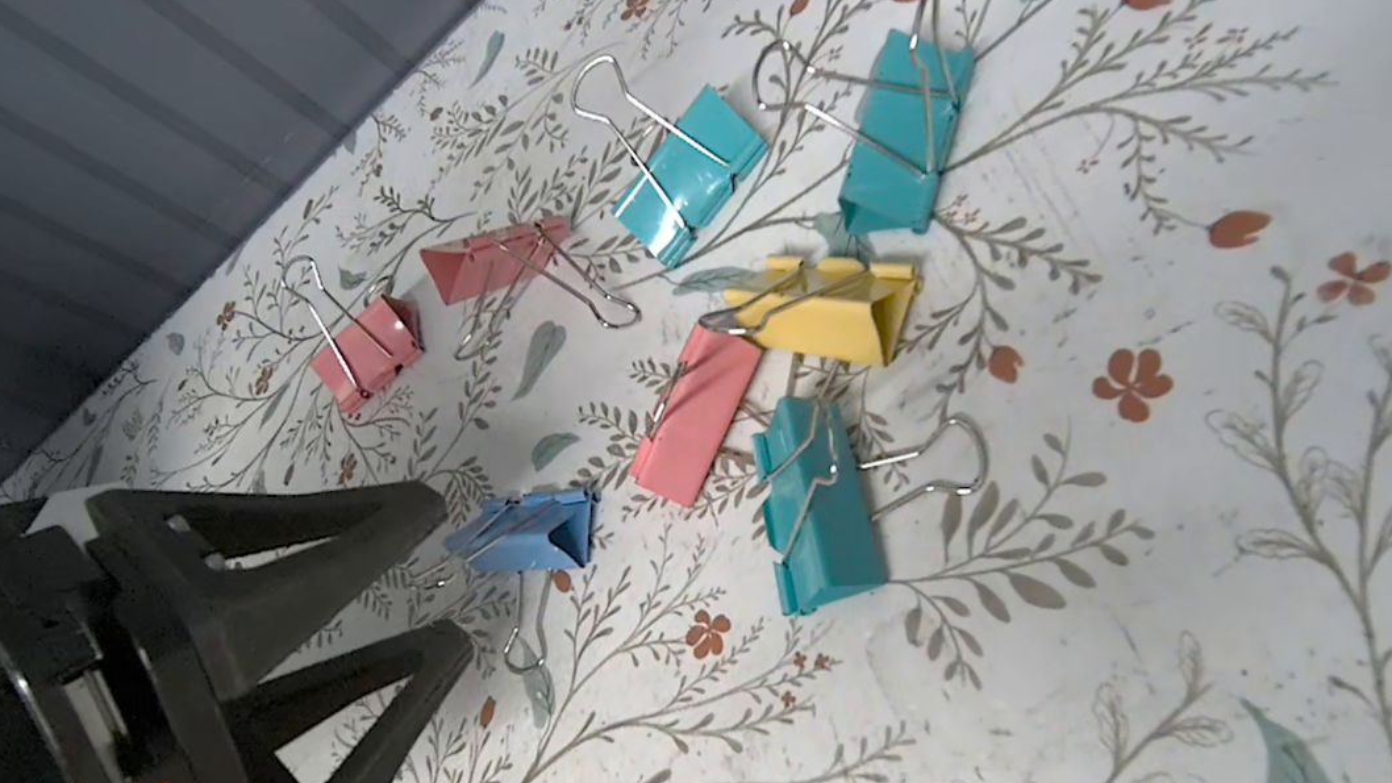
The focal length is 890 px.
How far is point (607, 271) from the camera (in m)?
0.330
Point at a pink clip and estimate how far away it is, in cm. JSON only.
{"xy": [719, 365], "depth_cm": 27.7}
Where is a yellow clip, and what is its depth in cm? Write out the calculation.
Position in the image: (833, 311)
Edges: (727, 300), (905, 316)
Size in pixels = sqrt((905 - 727)^2 + (316 - 300)^2) = 179 px
True size ≈ 5.2 cm
Distance from the camera = focal length * true size / size in pixels = 890 * 5.2 / 179 = 25.9 cm
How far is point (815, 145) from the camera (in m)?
0.288
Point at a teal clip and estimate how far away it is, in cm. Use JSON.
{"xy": [692, 174], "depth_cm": 29.8}
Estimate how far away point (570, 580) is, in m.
0.299
